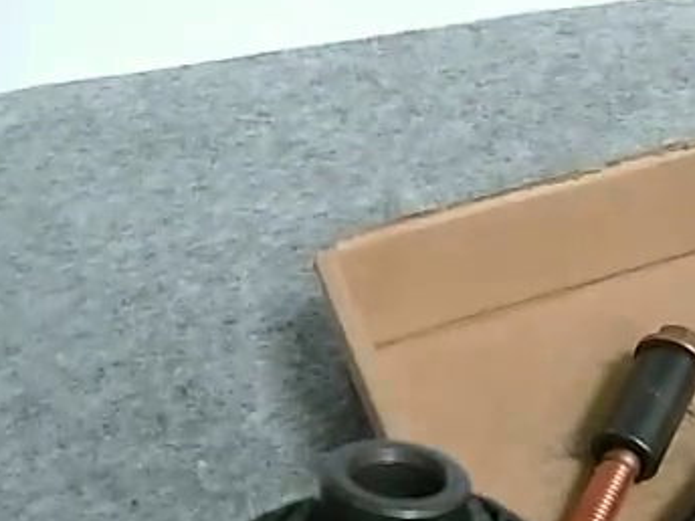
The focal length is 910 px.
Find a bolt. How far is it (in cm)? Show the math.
Position in the image: (667, 372)
Edges: (601, 430), (662, 460)
Span in pixels = √((662 - 601)² + (460 - 430)²) = 68 px
True span ≈ 1.6 cm
Distance = focal length × true span / span in pixels = 910 × 1.6 / 68 = 21.4 cm
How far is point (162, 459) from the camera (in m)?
0.25
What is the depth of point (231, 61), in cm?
42.0
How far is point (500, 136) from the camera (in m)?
0.36
